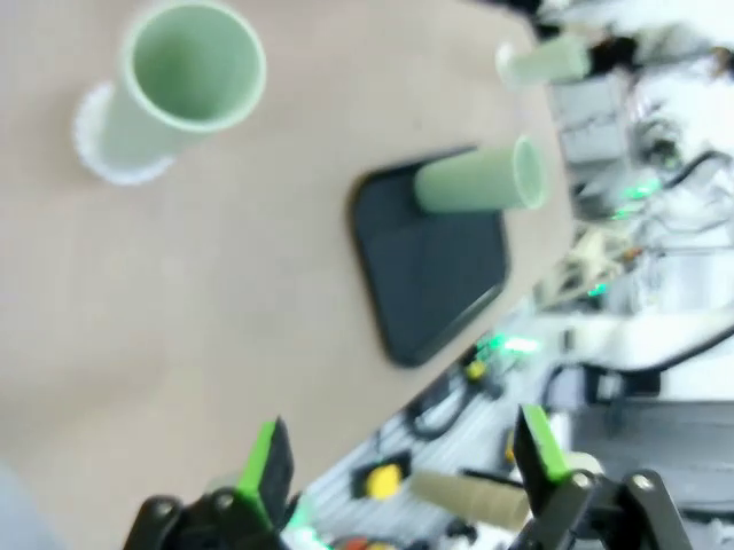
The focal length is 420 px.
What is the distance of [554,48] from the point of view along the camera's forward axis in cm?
64.7

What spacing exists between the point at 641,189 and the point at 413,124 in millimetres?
2448

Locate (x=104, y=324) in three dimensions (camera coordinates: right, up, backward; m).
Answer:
(-0.219, -0.036, -0.301)

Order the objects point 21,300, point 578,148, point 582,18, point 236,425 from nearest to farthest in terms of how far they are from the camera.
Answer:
point 21,300 < point 236,425 < point 582,18 < point 578,148

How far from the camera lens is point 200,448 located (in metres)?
0.359

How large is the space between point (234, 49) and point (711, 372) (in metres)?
3.690

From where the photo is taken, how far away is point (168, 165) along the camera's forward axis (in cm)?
33.7

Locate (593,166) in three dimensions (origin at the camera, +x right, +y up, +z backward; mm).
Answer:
(1573, 804, -2545)

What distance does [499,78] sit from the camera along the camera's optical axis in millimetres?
739

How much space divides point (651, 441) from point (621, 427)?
368mm

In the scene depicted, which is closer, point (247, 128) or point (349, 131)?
point (247, 128)

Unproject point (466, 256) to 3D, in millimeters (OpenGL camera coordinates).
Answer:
(156, 41, -647)

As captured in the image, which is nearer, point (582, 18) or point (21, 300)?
point (21, 300)

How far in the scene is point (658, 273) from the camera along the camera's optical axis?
2.158 m

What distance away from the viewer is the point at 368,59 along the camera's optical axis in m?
0.499

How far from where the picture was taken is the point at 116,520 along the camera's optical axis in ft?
0.954

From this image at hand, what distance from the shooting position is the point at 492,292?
0.702 m

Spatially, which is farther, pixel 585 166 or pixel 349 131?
pixel 585 166

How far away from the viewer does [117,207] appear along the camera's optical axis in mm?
307

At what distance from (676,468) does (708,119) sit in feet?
9.396

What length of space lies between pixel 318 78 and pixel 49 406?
1.435 ft

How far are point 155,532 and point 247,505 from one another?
2.3 centimetres

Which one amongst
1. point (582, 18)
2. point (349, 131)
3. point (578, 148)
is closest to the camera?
point (349, 131)
